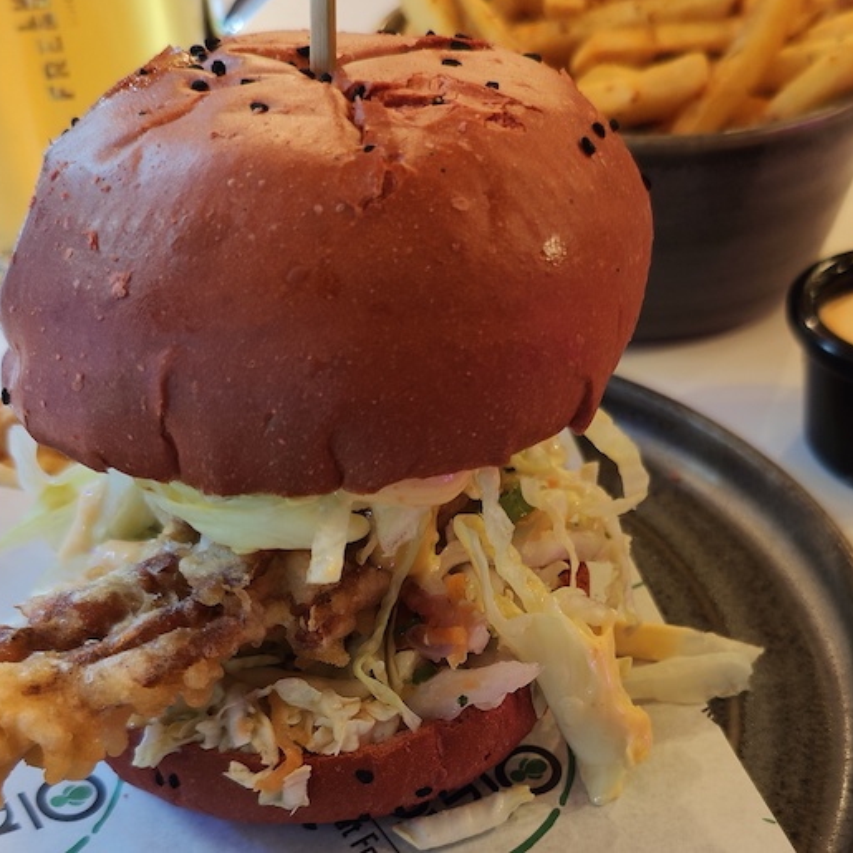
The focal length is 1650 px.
> how about the top bun at pixel (323,265), is it farther than 14 centimeters from the camera
yes
> Based on this photo, what's the distance between the top bun at pixel (323,265) and the bottom bun at pixel (346,772) (centimeters)?
10.0 centimeters
> Is the point at (789,727) more distant from the camera than 22 centimeters?
yes
> Say the depth of the bottom bun at pixel (346,772). Answer in centimeters.
31.2 centimeters
> The point at (544,131) is how far from the camera (centimeters)?
29.7 centimeters
